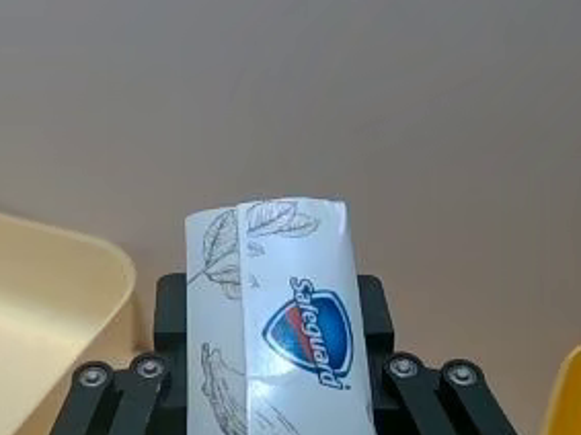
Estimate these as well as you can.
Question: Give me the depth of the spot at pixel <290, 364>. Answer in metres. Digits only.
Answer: 0.15

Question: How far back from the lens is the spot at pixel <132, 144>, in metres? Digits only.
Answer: 0.47

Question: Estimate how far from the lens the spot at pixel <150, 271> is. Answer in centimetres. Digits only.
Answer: 52

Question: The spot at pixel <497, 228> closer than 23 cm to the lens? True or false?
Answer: False.

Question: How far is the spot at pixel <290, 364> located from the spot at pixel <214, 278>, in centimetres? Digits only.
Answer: 2

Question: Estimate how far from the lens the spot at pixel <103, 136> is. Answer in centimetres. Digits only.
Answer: 48

